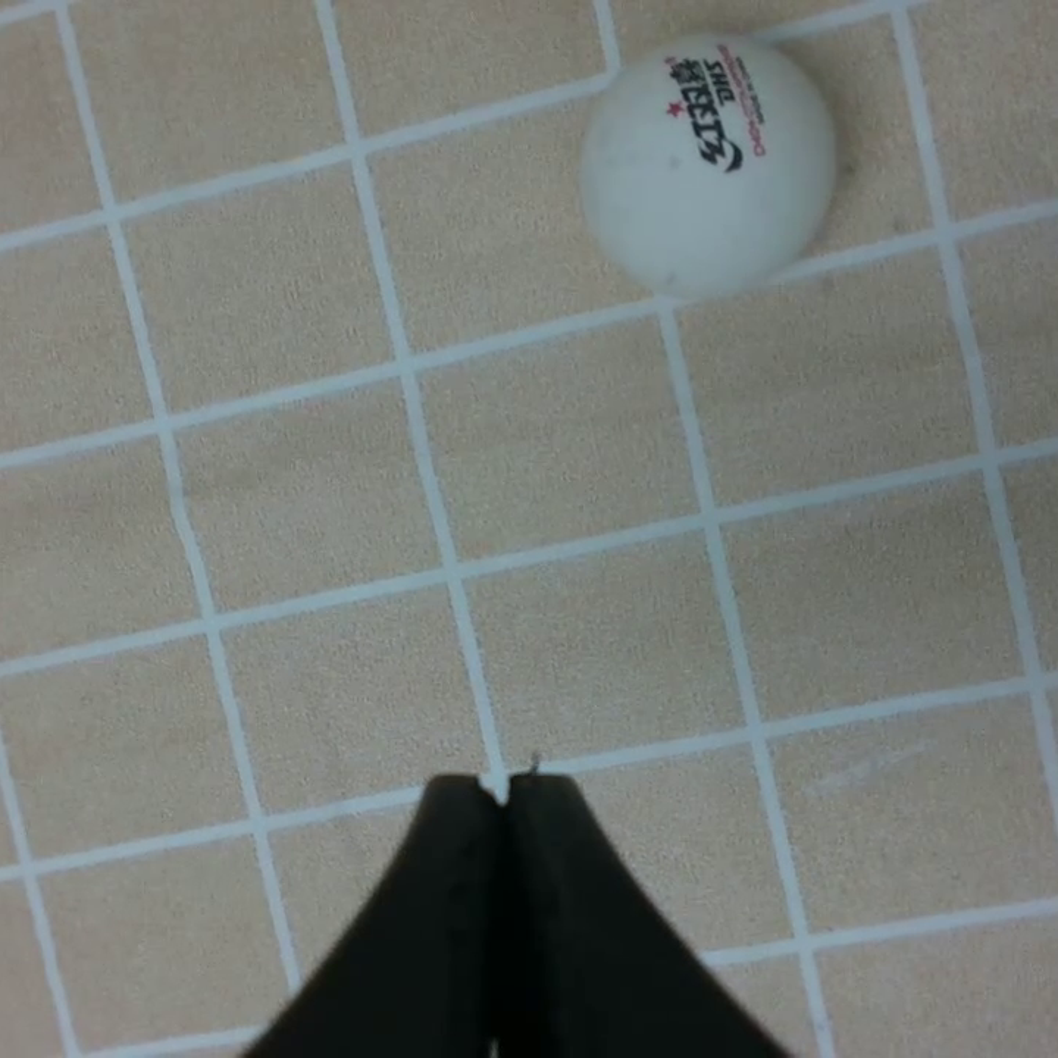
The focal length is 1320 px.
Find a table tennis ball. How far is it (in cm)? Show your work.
Pixel: (706, 166)
Edge pixels: (581, 166), (835, 166)
Apparent span = 835 - 581 = 254 px
Real span ~ 3.8 cm
Depth = focal length * real span / apparent span = 1320 * 3.8 / 254 = 19.7 cm
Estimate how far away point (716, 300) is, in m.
0.231
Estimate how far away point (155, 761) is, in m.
0.253
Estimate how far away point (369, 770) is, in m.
0.248
